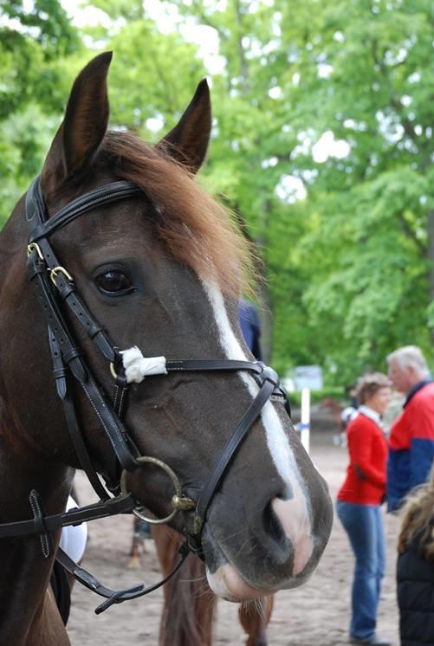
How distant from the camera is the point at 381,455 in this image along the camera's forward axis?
8665mm

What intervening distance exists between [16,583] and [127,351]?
2.35ft

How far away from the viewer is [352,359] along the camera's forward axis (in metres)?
34.9

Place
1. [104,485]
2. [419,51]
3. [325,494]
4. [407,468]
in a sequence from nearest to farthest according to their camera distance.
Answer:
[325,494]
[104,485]
[407,468]
[419,51]

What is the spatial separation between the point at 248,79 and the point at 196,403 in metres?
31.9

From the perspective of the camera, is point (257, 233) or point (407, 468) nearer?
point (407, 468)

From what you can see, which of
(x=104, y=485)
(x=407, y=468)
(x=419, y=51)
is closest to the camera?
(x=104, y=485)

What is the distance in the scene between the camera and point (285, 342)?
3655 cm

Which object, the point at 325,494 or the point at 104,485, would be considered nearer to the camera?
the point at 325,494

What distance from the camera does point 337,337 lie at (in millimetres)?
34942

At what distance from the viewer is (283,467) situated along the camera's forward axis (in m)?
1.83

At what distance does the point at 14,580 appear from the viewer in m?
2.34

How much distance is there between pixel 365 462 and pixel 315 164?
23254 mm

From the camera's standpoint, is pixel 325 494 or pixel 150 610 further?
pixel 150 610

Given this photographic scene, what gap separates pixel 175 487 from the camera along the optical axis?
194 centimetres

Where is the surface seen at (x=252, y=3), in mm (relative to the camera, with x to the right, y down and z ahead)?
(1204, -10840, 32846)

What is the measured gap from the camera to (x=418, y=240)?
101 feet

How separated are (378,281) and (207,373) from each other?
91.9 ft

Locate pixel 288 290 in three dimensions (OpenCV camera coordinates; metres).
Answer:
(2.56, -1.17, 34.92)

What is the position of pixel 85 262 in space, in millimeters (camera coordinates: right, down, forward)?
(-289, -132, 2138)

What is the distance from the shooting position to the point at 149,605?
384 inches

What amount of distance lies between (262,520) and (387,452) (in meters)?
7.13

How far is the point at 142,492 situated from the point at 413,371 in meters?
6.77
